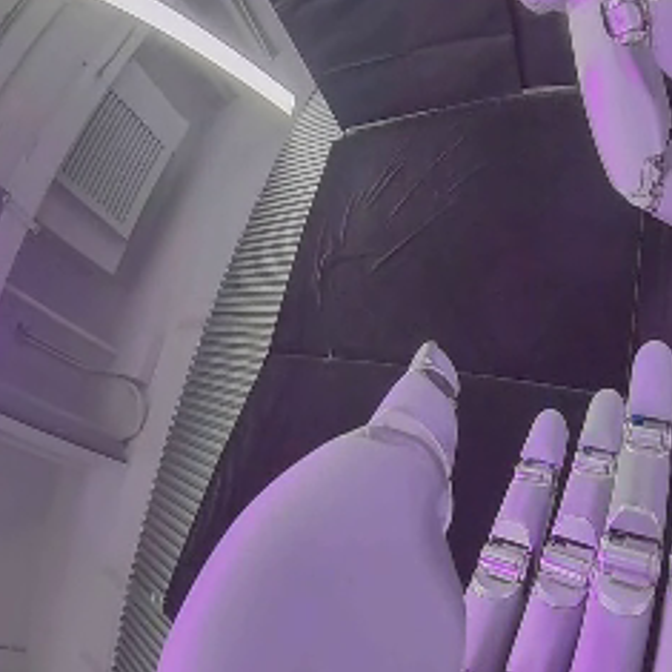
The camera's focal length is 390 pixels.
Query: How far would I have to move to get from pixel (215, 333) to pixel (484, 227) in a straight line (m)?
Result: Around 1.164 metres, point to point.
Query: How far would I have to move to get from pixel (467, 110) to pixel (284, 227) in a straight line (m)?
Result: Around 0.787 metres, point to point.
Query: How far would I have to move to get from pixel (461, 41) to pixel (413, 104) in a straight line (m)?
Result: Around 0.256 metres, point to point.
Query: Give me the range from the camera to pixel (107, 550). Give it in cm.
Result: It's about 171.0 centimetres away.
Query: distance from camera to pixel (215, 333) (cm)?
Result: 166.4 centimetres.
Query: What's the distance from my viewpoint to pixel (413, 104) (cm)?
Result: Somewhere near 131.4 centimetres.
